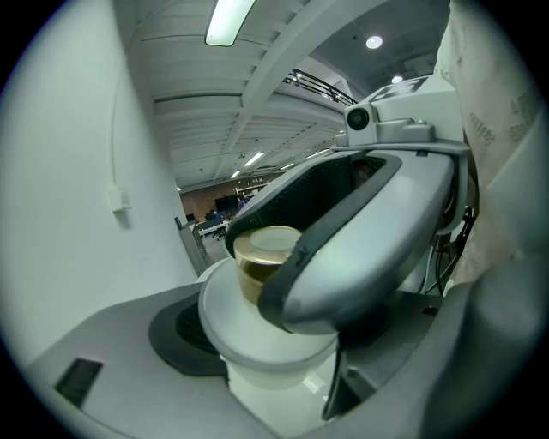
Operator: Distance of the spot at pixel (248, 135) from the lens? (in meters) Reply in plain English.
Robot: The depth of the spot at pixel (248, 135) is 2.50 metres.
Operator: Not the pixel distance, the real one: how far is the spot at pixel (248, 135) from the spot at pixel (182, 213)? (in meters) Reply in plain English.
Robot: Going straight from the spot at pixel (248, 135) to the spot at pixel (182, 213) covers 2.10 metres.
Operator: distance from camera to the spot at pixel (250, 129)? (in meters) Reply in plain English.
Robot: The spot at pixel (250, 129) has a depth from the camera of 2.30 metres.
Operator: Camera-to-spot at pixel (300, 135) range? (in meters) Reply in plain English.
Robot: The camera is separated from the spot at pixel (300, 135) by 3.10 metres.
